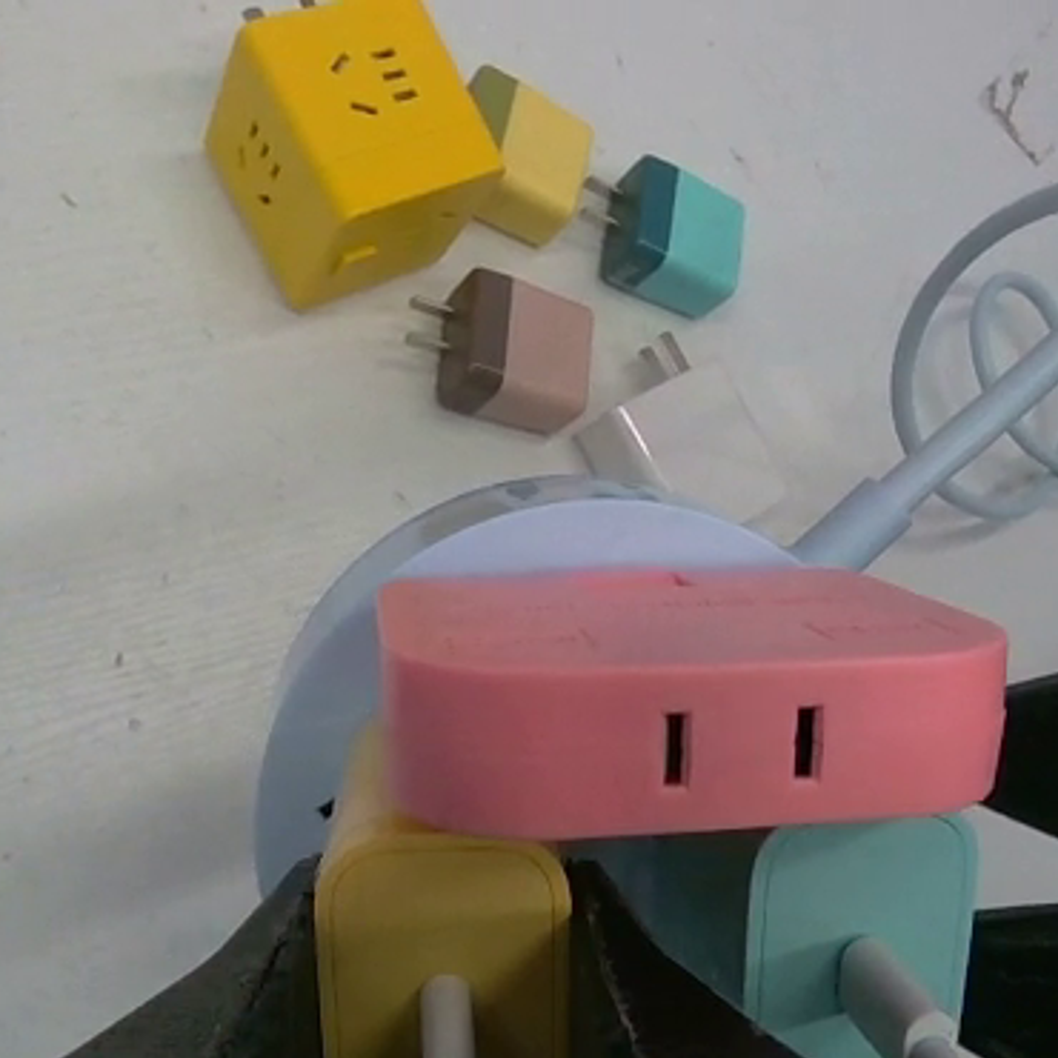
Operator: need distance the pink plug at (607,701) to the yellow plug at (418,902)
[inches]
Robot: About 1.3 in.
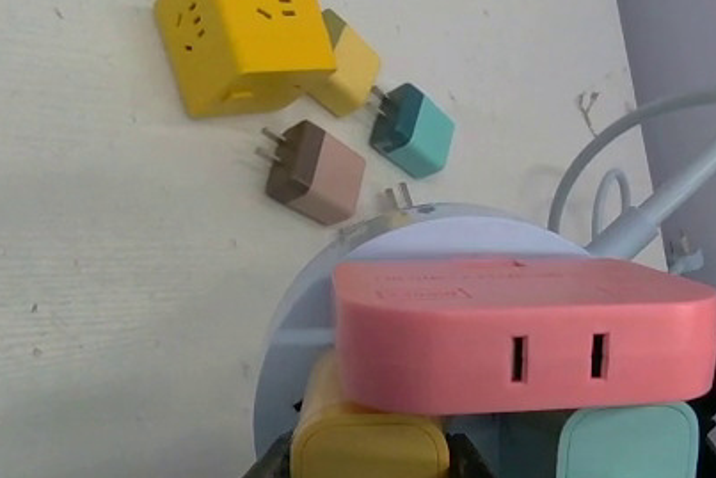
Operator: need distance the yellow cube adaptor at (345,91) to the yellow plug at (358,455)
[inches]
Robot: About 12.5 in.
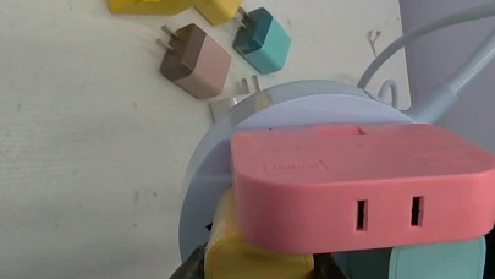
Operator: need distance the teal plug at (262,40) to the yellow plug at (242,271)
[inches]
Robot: About 12.9 in.
